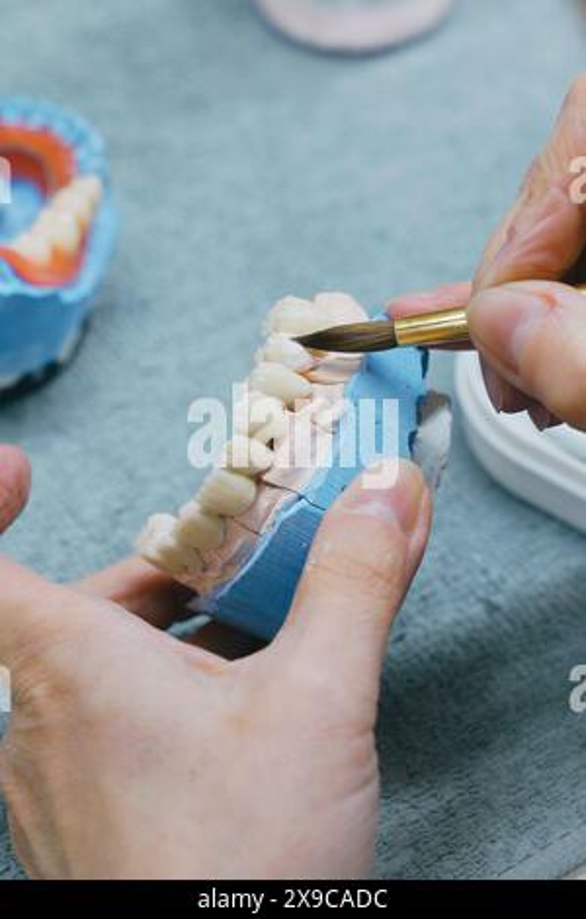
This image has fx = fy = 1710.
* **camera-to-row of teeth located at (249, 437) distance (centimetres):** 29
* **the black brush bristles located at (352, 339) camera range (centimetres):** 30
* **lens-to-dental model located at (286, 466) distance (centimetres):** 29
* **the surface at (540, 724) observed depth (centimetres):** 33
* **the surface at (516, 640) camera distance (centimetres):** 35
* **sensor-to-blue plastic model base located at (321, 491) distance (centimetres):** 28
